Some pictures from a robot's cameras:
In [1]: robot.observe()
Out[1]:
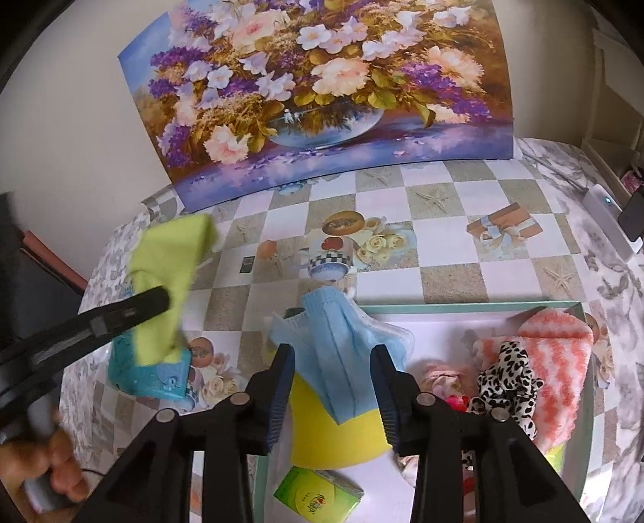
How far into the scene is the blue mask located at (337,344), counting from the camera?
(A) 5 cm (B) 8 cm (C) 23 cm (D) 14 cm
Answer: (D) 14 cm
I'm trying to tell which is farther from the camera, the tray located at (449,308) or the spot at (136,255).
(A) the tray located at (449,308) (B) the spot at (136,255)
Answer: (A) the tray located at (449,308)
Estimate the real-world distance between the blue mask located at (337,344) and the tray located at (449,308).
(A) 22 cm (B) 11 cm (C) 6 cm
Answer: (B) 11 cm
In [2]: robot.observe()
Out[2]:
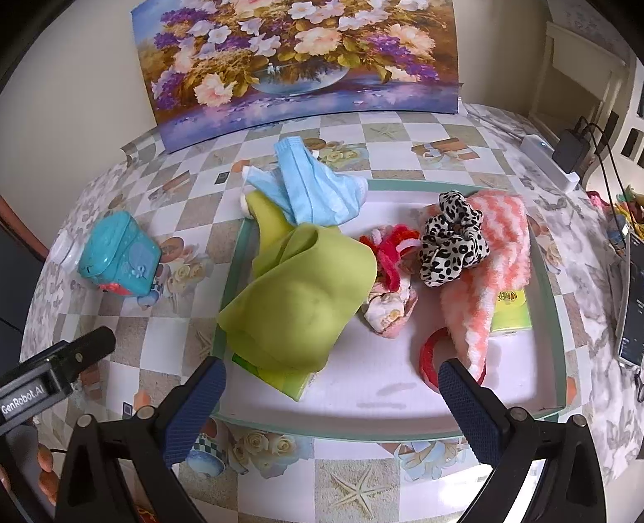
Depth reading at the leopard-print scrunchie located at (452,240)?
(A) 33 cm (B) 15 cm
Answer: (B) 15 cm
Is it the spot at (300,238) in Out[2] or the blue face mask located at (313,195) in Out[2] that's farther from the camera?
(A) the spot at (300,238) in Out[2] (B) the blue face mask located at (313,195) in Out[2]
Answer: (B) the blue face mask located at (313,195) in Out[2]
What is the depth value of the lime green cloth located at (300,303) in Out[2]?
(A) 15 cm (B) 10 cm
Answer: (A) 15 cm
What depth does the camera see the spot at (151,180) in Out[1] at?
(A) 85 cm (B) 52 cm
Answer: (B) 52 cm
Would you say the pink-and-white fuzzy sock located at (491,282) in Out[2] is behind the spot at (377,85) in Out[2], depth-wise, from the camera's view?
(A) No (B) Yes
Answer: (A) No
